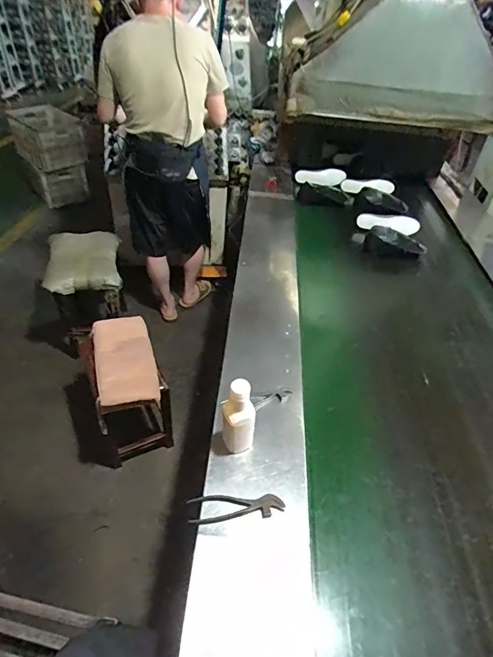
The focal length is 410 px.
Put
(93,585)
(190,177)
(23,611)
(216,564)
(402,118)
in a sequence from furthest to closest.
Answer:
(402,118) → (190,177) → (93,585) → (23,611) → (216,564)

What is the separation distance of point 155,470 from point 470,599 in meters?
1.136

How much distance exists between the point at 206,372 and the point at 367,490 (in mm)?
1139

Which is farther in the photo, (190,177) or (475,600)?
(190,177)

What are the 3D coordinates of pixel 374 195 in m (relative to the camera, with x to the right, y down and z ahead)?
(0.677, -0.703, 2.165)

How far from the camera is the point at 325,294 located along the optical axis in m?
2.000

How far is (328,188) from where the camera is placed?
223.6 centimetres

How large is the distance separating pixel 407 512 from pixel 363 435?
0.733 feet

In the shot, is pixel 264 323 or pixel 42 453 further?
pixel 42 453

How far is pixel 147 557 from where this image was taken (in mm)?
1458

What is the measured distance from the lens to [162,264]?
217.7cm

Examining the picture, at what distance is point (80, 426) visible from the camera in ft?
5.764

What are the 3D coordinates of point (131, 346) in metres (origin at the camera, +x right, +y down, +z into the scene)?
(-0.440, 0.069, 1.567)

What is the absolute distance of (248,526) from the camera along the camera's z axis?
82.7 cm

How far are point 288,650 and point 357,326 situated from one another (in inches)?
53.69

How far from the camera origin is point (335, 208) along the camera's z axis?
215.0 cm

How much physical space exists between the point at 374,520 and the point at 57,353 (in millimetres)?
1733

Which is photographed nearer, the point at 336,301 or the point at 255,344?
the point at 255,344

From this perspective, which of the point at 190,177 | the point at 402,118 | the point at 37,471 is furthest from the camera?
the point at 402,118

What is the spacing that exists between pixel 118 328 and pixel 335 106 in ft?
5.043

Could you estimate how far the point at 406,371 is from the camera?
4.250 feet

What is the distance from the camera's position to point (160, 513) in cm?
151.8

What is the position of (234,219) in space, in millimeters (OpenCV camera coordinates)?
(-77, -729, 2722)
